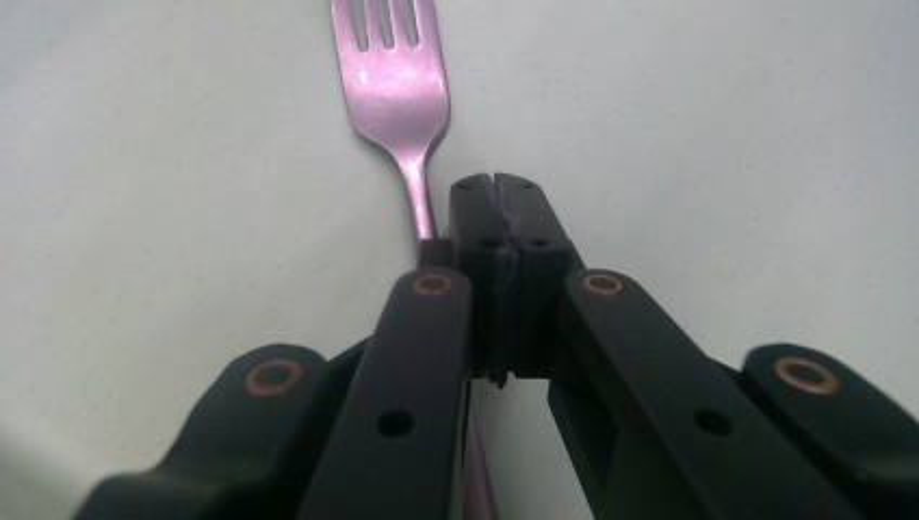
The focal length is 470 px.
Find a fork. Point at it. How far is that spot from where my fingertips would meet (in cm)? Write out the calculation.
Where the fingertips would meet: pixel (480, 239), depth ≈ 10.8 cm
Fork: pixel (393, 76), depth ≈ 10.9 cm
Forward = object depth - fingertip depth = 10.9 - 10.8 = 0.1 cm
Right of the fingertips ≈ -2.0 cm
Down from the fingertips ≈ -3.8 cm
Straight-line distance = √(forward² + right² + down²) = √(0.1² + (-2.0)² + (-3.8)²) = 4.3 cm
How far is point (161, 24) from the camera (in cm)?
10.3
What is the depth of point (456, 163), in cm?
11.1
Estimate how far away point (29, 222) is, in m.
0.098
